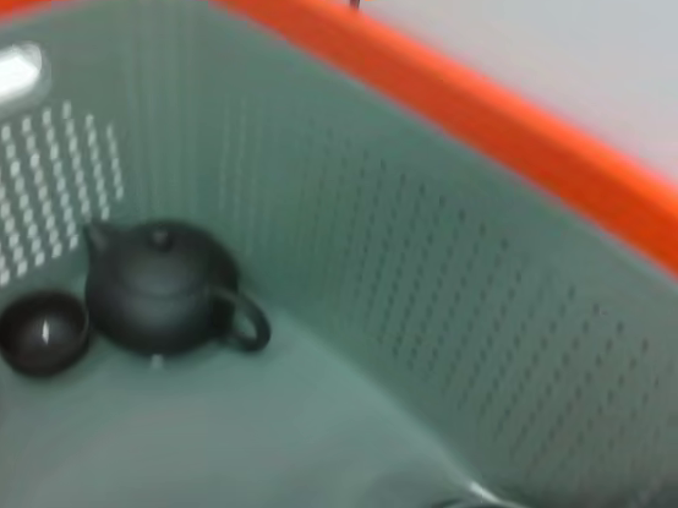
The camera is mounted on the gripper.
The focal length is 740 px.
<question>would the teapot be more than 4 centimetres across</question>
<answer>Yes</answer>
